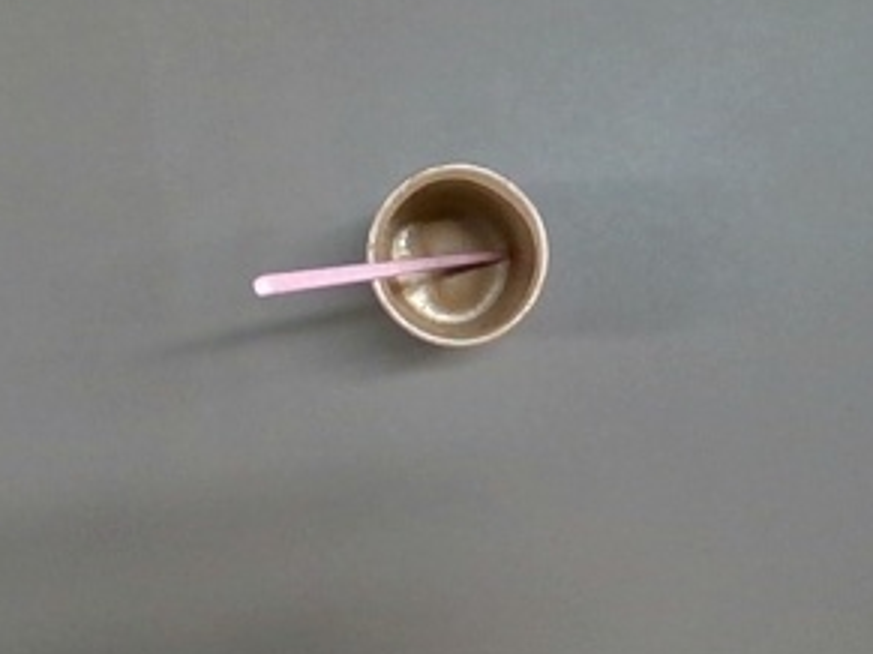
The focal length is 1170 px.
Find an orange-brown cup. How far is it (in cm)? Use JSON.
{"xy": [448, 208], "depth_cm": 59.3}
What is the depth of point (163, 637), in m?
0.670
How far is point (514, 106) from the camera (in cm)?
62.6
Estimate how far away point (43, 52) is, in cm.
63.0
